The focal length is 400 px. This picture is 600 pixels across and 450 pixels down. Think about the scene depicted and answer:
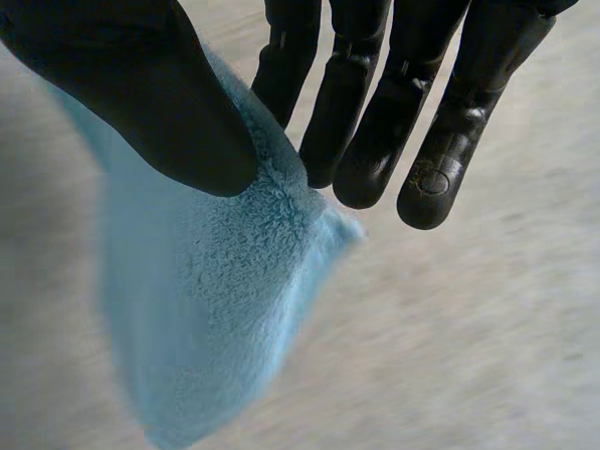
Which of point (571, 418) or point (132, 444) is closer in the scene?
point (132, 444)

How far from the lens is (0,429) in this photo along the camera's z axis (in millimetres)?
492

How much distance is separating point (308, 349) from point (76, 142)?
0.434m

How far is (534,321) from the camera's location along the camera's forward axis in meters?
0.625

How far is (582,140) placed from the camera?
0.678m

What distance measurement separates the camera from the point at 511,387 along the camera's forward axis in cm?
60.6

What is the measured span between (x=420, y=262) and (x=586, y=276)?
29.4cm

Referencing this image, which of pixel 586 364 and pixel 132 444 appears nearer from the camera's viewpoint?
pixel 132 444

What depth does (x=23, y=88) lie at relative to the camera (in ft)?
1.777

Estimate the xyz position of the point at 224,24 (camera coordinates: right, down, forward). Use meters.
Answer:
(-0.116, -0.309, 0.601)

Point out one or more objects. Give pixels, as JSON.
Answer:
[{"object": "cloth", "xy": [203, 321]}]

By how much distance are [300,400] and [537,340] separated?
0.386 meters

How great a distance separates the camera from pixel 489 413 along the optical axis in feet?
1.955

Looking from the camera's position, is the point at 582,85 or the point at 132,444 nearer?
the point at 132,444

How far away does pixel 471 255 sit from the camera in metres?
0.622

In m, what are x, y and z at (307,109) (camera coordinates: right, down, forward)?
(0.011, -0.177, 0.606)

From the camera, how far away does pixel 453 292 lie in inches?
24.00

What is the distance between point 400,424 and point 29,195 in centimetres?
60.7
